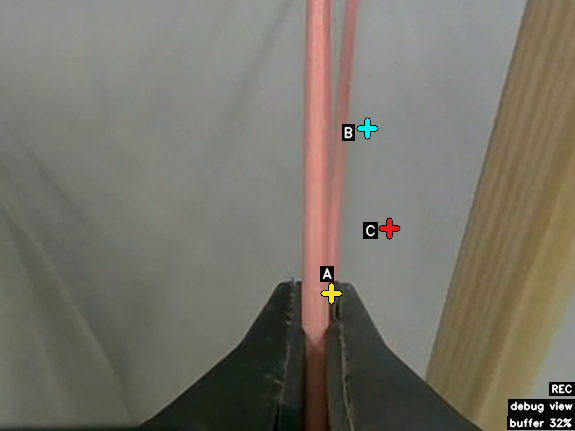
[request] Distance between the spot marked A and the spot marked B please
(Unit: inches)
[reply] approximately 9.3 inches
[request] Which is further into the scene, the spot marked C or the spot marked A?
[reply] the spot marked C
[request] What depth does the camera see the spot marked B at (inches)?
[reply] approximately 14.2 inches
